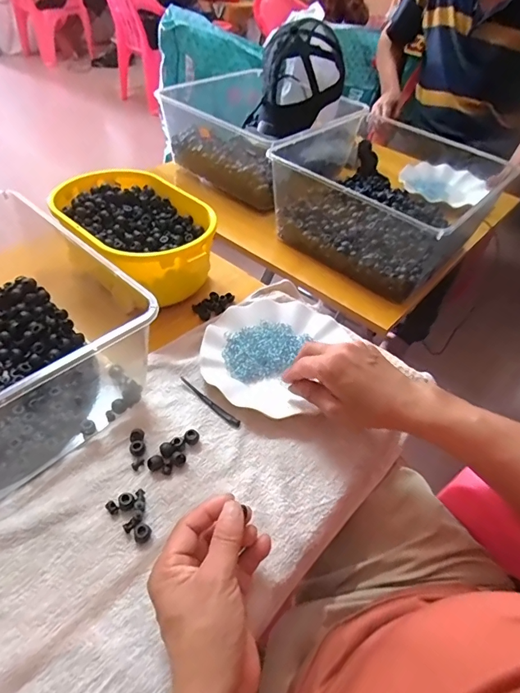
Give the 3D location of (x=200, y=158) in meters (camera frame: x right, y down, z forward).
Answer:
(-0.113, -0.356, 0.823)

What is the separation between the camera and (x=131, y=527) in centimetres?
38.4

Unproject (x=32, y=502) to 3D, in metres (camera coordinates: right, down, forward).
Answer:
(-0.209, 0.143, 0.398)

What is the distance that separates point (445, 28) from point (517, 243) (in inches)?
36.05

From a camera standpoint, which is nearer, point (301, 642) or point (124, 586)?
point (124, 586)

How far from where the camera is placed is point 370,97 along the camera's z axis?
1654 mm

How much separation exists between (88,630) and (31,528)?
0.10 metres

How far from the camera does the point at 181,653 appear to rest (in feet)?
0.89

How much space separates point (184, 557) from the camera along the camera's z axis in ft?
1.06

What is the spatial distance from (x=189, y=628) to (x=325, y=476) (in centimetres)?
20.3

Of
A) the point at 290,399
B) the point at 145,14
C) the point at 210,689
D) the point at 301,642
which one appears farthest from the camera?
the point at 145,14

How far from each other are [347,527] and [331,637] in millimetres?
128

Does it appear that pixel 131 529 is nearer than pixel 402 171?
Yes

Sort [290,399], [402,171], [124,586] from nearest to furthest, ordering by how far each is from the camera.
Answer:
1. [124,586]
2. [290,399]
3. [402,171]

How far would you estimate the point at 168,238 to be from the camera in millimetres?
609

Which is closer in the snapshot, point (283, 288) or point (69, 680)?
point (69, 680)

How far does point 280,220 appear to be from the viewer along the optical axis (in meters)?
0.72

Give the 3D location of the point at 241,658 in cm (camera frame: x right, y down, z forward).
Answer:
(-1.2, 20.1, 27.9)

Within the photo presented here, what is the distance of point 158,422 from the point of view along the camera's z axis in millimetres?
471

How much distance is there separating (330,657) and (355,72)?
1.79 metres

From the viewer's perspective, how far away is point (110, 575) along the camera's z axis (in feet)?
1.19

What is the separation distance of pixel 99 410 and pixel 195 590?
237 millimetres

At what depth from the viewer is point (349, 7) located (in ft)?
5.75
